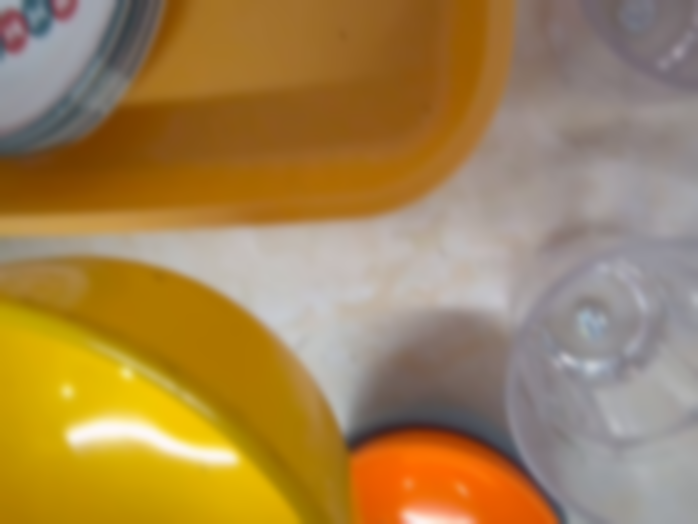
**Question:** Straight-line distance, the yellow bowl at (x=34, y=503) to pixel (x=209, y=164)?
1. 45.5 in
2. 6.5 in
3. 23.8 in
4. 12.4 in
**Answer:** 2

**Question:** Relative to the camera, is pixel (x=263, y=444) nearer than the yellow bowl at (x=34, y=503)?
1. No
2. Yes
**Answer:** 2

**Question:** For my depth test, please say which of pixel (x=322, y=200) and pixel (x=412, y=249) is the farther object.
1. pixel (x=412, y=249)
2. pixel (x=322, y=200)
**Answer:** 1

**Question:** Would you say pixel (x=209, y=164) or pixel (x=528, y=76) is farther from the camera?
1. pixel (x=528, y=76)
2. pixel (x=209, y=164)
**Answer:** 2

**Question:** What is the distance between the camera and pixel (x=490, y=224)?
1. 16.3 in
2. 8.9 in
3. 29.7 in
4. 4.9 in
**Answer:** 2

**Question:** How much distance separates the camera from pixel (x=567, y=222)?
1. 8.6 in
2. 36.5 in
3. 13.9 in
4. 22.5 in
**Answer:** 1

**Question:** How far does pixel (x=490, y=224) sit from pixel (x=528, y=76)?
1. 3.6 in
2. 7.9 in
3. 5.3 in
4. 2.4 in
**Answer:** 4

